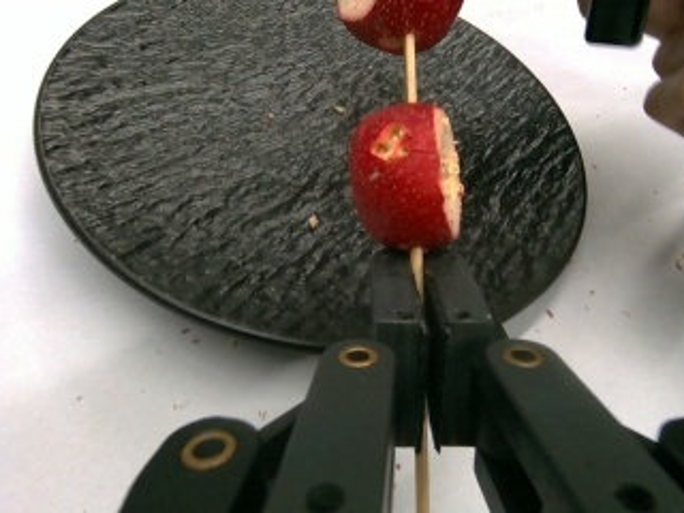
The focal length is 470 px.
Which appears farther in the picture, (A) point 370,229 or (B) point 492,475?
(A) point 370,229

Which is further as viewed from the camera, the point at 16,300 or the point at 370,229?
the point at 16,300

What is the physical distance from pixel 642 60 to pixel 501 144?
0.181 metres

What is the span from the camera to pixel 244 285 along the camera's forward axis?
5.43 inches

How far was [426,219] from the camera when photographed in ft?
0.291

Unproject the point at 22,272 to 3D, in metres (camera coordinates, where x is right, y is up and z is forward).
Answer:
(-0.099, -0.005, 0.149)

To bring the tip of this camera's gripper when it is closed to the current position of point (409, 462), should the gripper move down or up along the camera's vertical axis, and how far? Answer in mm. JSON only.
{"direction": "down", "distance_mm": 52}

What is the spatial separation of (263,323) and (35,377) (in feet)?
0.216

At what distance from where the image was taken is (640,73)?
0.286 meters

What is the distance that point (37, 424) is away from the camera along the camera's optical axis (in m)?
0.126

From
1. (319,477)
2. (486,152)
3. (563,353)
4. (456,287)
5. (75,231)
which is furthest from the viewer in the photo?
(486,152)

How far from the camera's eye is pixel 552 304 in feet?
0.571

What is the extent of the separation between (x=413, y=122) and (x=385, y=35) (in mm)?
28

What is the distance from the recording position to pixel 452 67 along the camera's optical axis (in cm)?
22.6

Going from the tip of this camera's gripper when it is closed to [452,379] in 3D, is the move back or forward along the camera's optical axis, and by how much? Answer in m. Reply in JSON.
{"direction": "back", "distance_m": 0.037}

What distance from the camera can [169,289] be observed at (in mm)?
128

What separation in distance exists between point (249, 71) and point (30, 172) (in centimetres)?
9.3

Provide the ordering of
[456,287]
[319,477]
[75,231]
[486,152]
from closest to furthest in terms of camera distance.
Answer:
[319,477]
[456,287]
[75,231]
[486,152]

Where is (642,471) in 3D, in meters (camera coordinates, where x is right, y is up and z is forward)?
(0.032, -0.023, 0.047)

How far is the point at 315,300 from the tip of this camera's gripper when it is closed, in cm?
3.6

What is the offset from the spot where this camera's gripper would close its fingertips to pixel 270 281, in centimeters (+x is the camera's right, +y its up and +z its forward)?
(-3.7, 0.0, 2.9)

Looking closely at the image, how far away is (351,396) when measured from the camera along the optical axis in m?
0.063

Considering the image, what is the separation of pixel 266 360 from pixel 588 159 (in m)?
0.189

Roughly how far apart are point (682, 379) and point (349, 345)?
157 mm

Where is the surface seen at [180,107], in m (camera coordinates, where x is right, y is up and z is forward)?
(-0.062, 0.058, 0.183)

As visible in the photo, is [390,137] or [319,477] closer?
[319,477]

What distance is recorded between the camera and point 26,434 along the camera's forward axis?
124 mm
